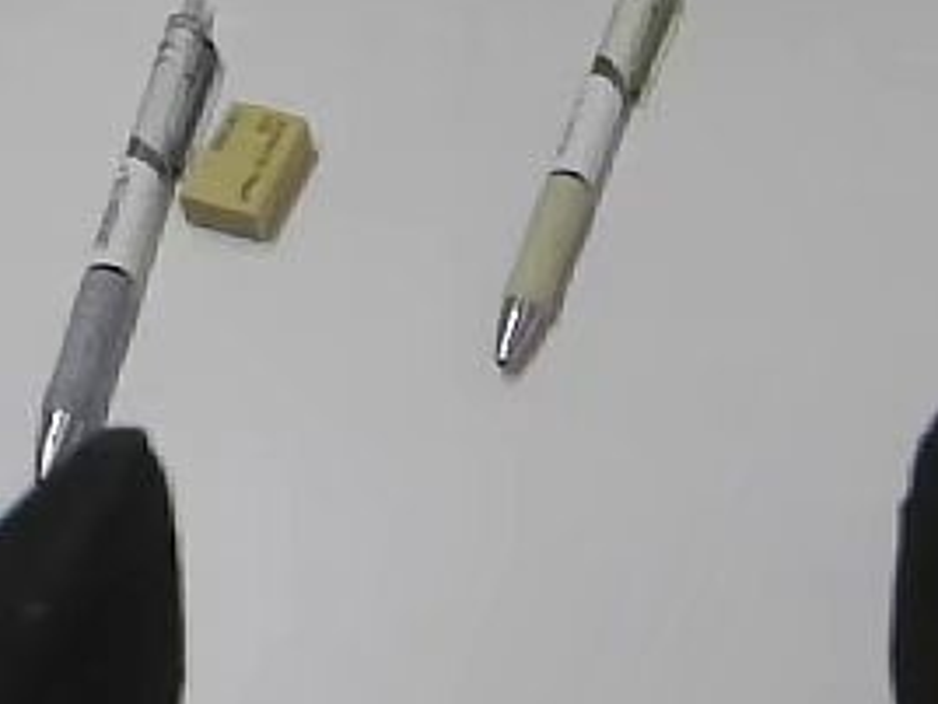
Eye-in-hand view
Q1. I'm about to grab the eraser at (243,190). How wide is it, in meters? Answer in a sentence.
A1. The width of the eraser at (243,190) is 0.024 meters.

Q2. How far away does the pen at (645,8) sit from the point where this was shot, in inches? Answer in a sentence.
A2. Seen from the camera, the pen at (645,8) lies at a depth of 17.6 inches.

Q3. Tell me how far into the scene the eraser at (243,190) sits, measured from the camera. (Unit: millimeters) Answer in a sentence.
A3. In this image, the depth of the eraser at (243,190) is roughly 410 millimeters.

